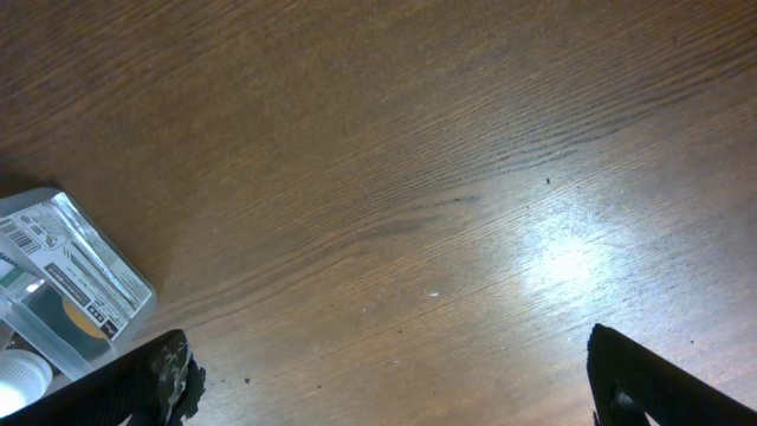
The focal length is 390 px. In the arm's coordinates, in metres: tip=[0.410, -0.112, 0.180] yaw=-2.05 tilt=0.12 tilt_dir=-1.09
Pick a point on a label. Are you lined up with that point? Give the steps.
Label: at (49, 230)
Spot straight below the gripper: (358, 174)
Error right in the picture ≈ -0.187 m
Error up in the picture ≈ -0.023 m
Picture right, in the arm's axes = (cos(yaw), sin(yaw)) = (cos(-2.05), sin(-2.05)) = (-0.461, -0.887)
Picture up, in the arm's axes = (-sin(yaw), cos(yaw)) = (0.887, -0.461)
Move = error right · picture right + error up · picture up = -0.187 · (-0.461, -0.887) + (-0.023) · (0.887, -0.461) = (0.066, 0.176) m
Target = tip + move = (0.410, -0.112) + (0.066, 0.176) = (0.476, 0.064) m
Length of the move = √(0.066² + 0.176²) = 0.188 m
Lined up (within 0.02 m)? 0.188 ≥ 0.02, so no
